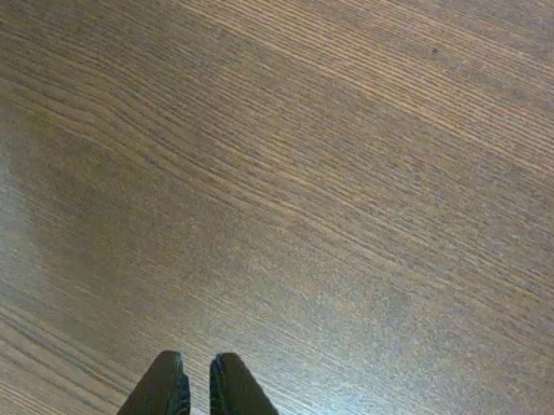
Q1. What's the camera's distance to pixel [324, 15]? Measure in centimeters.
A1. 32.2 cm.

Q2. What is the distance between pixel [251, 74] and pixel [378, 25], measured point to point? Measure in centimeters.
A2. 8.8 cm.

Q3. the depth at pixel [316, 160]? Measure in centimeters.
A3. 32.5 cm.

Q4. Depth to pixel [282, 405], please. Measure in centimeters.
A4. 32.8 cm.

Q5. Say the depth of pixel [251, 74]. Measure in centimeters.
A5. 31.8 cm.

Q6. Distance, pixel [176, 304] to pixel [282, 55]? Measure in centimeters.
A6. 18.1 cm.

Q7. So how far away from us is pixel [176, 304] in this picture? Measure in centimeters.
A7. 31.8 cm.

